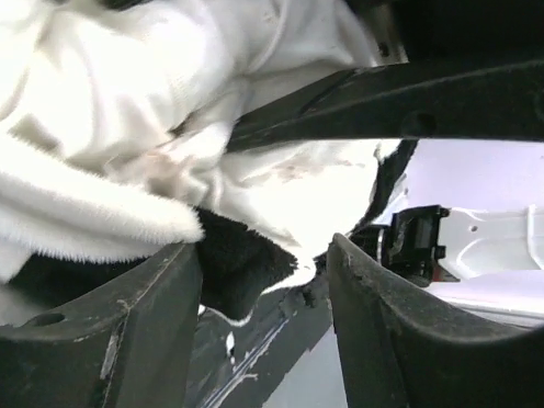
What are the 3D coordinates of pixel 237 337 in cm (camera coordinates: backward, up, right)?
(-39.8, -12.2, -3.2)

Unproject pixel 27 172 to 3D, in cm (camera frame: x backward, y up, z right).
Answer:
(-11.0, 0.8, -6.4)

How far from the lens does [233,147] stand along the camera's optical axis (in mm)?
146

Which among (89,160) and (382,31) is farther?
(382,31)

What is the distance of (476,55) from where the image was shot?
0.367ft

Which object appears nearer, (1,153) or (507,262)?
(1,153)

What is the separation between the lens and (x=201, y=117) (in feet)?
0.45

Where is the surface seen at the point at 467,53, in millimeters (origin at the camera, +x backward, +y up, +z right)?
(-126, 45, 58)

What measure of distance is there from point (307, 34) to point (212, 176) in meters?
0.06

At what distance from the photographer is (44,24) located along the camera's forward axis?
11.3cm

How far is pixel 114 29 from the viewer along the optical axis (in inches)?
4.55

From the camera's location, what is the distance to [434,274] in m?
0.47

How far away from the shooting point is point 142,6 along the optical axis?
0.392ft

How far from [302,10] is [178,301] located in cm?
10.1

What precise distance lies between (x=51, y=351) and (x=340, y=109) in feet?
0.33

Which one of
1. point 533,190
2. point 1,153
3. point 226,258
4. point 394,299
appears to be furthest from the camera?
point 533,190

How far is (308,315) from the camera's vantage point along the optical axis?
502 mm

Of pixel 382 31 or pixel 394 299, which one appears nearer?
pixel 394 299

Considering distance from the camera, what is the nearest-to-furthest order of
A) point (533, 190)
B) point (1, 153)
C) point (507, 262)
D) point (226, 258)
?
point (1, 153)
point (226, 258)
point (507, 262)
point (533, 190)

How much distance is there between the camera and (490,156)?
2.298ft

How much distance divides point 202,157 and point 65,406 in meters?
0.09

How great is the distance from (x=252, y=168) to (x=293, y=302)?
347 millimetres

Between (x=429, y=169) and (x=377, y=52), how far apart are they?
0.65 metres
